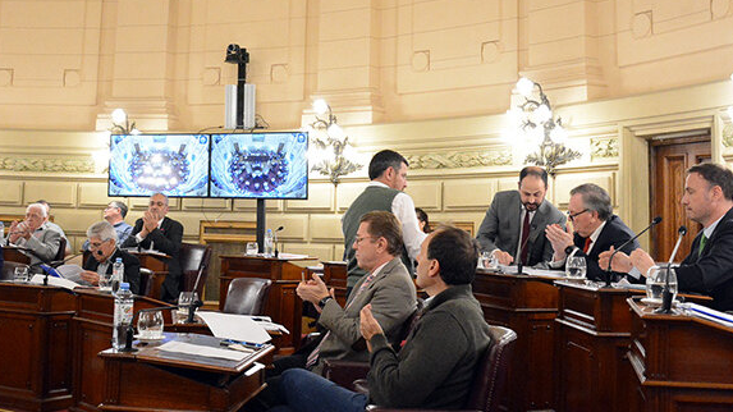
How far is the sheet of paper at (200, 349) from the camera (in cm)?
339.6
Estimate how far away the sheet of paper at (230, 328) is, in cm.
383.2
